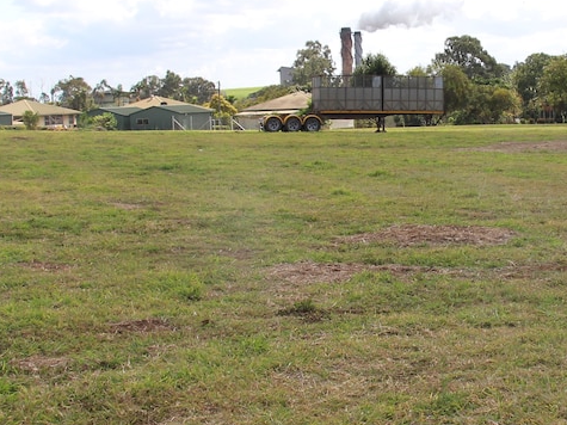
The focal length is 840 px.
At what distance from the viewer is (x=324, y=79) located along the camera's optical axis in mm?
35897

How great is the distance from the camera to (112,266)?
778cm

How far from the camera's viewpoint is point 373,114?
119 feet

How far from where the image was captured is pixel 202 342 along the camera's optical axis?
562 cm

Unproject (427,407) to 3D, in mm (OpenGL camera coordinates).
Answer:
(768, -1035, -4433)

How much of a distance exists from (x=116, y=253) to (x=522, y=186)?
7.54m

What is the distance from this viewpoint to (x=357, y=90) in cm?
3599

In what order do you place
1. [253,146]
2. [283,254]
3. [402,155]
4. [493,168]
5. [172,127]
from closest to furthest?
[283,254] < [493,168] < [402,155] < [253,146] < [172,127]

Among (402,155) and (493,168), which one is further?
(402,155)

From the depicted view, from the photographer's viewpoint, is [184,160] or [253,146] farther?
[253,146]

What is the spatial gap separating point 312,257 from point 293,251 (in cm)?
36

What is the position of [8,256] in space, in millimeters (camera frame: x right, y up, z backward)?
(-2546, -399, -8131)

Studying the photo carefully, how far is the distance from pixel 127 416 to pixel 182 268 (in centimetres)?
322

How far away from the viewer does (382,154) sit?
20020 mm

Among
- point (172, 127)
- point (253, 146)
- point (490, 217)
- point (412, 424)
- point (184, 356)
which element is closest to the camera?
point (412, 424)

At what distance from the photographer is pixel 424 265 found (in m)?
7.74

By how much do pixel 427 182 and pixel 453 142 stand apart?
11403 millimetres

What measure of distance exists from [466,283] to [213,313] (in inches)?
85.8

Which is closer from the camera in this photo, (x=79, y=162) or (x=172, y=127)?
(x=79, y=162)

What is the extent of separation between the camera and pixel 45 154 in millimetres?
18664

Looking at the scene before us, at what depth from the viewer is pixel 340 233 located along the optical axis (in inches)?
371

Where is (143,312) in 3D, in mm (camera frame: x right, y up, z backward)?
(-1012, -725, -6293)

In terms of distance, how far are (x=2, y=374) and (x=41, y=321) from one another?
90 centimetres
